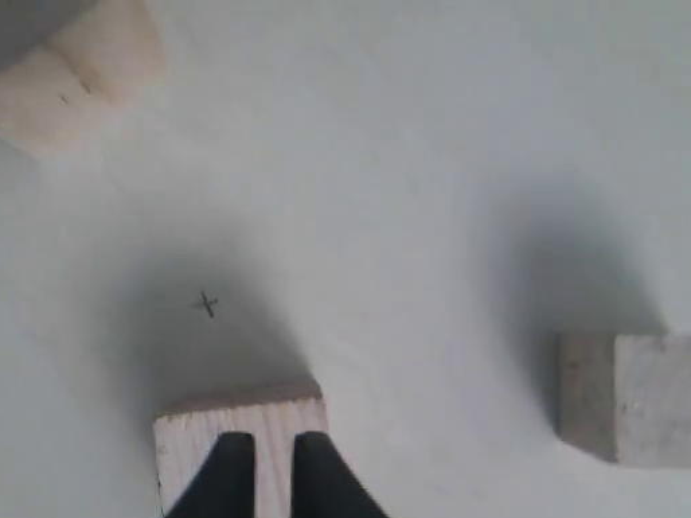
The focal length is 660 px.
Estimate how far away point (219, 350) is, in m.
0.23
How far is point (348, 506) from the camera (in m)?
0.09
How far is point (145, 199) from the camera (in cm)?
23.7
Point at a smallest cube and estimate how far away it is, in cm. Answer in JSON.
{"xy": [629, 397], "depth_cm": 19.1}
